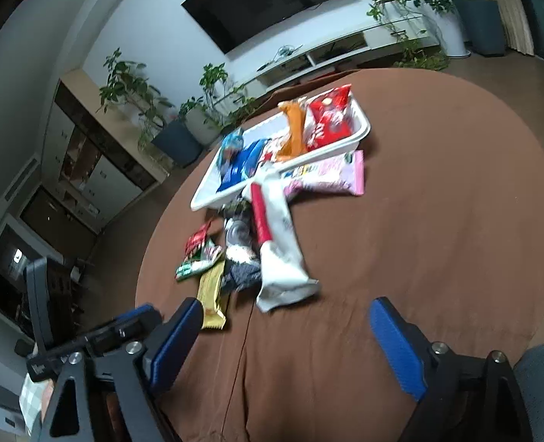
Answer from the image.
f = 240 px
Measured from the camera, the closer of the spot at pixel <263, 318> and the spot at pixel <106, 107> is the spot at pixel <263, 318>.
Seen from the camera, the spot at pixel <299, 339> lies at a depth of 0.152 meters.
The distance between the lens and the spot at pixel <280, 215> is 0.216 meters.
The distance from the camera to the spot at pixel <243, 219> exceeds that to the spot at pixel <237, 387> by 0.083 meters.
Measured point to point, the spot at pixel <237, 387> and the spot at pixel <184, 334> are 0.110 meters apart.
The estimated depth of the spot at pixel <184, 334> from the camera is 0.082 meters.
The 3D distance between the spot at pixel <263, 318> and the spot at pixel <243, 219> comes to 0.100 meters.
